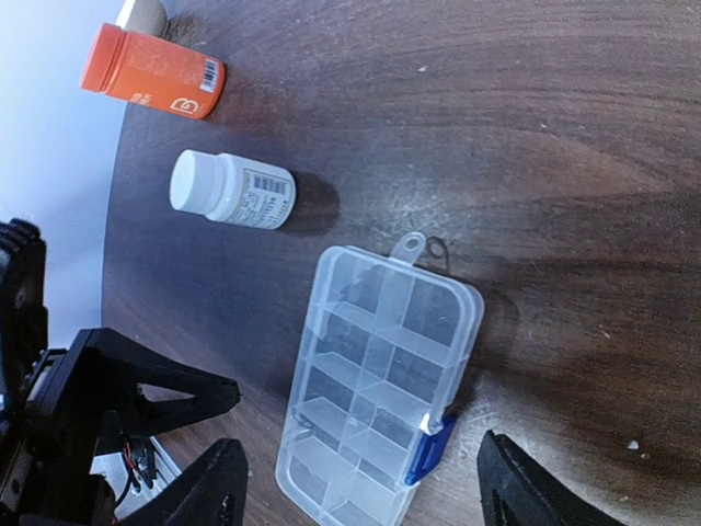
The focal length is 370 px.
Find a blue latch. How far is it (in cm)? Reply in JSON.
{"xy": [432, 446], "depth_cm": 12.1}
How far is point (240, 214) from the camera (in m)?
0.17
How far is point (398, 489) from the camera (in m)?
0.13
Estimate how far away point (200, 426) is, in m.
0.26
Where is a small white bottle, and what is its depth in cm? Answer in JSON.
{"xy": [230, 189], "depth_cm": 16.1}
